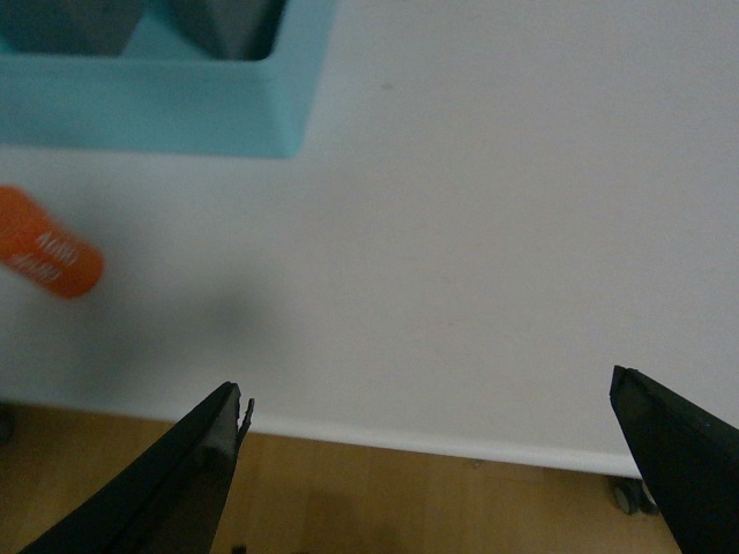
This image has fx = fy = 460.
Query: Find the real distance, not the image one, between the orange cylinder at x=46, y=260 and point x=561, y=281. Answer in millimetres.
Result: Around 361 millimetres, point to point.
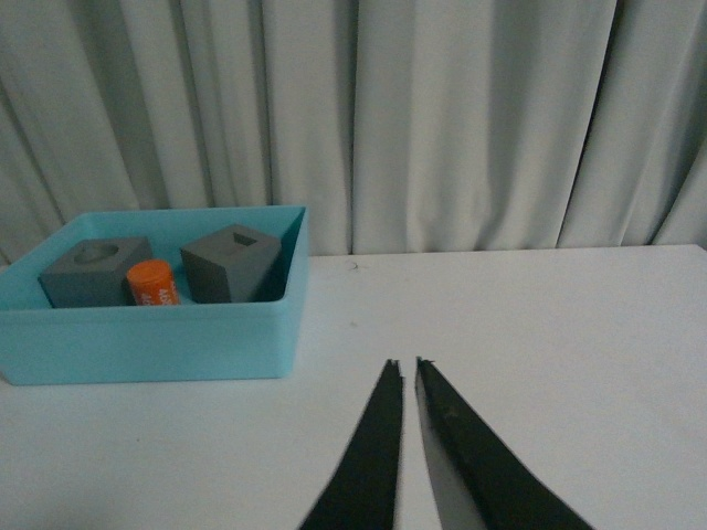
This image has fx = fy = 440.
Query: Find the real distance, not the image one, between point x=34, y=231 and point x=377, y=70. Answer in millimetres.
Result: Around 570 millimetres, point to point.
